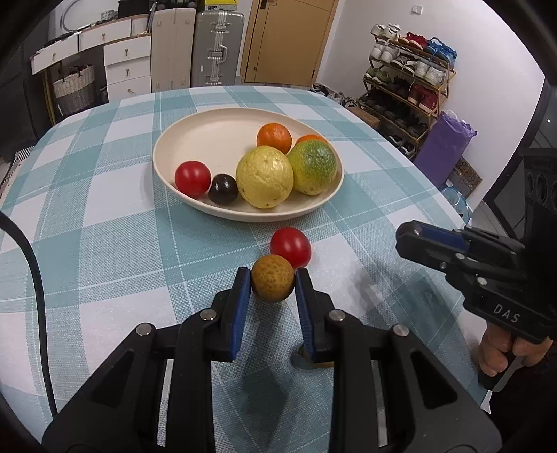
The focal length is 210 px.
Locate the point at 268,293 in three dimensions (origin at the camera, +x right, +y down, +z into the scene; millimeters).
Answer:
(-2, 42, 112)

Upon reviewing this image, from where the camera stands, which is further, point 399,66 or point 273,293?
point 399,66

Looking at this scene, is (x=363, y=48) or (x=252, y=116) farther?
(x=363, y=48)

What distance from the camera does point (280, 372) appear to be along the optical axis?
0.349ft

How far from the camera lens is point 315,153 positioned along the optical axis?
17.4 cm

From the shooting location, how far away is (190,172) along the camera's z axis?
0.522 feet

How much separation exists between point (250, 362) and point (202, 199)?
13.2cm

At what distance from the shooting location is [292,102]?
39.8 cm

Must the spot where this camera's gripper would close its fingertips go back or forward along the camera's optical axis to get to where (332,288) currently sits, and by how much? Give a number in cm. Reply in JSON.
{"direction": "forward", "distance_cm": 2.1}

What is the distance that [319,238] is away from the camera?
0.18 meters

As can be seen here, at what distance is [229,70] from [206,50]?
253 mm

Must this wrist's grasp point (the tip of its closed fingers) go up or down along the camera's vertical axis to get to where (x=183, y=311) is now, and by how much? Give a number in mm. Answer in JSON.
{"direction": "down", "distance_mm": 25}

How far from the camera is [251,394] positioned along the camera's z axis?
0.09 meters

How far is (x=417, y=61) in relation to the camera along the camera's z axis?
91.7 centimetres

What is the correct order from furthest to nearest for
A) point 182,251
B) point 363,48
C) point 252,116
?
1. point 363,48
2. point 252,116
3. point 182,251

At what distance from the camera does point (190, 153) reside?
0.708ft

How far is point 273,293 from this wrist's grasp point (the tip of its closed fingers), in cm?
1.9

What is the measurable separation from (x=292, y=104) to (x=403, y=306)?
40.0 centimetres

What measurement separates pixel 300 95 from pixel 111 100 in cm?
147.1

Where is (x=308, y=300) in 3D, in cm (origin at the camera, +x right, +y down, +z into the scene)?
(1.7, 3.7, 9.1)

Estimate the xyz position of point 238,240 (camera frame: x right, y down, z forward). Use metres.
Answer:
(-0.027, 0.018, 0.164)

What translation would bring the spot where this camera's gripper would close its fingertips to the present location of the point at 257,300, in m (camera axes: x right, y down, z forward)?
(-0.010, 0.020, 0.006)

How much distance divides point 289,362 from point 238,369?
0.03 meters

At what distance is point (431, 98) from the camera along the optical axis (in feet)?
3.22

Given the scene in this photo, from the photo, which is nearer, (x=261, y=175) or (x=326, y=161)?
(x=261, y=175)

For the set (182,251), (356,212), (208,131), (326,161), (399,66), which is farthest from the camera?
(399,66)

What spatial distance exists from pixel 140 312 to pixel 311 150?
0.596 ft
